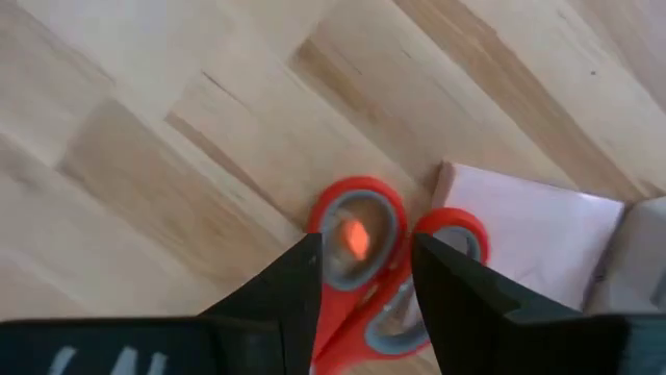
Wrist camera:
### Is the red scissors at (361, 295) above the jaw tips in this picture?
No.

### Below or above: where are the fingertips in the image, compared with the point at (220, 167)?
Below.

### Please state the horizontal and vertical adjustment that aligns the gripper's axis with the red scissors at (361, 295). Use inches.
0.1in to the left and 1.2in down.

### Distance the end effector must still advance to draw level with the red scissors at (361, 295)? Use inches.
0.6in.

